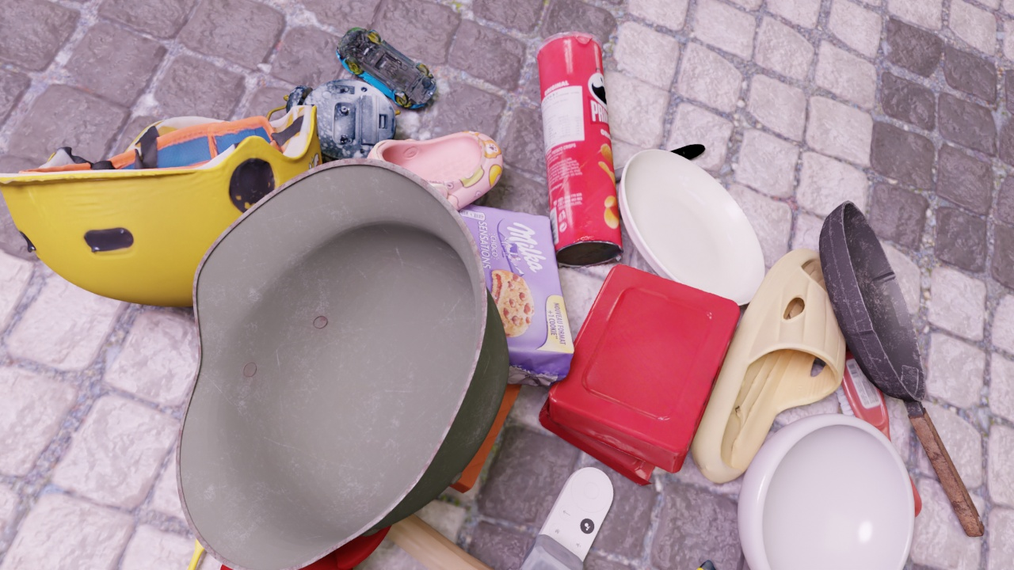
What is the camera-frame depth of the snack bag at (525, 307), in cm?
64.4
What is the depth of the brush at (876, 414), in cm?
71.7
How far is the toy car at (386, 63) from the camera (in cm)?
73.8
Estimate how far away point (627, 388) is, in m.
0.58
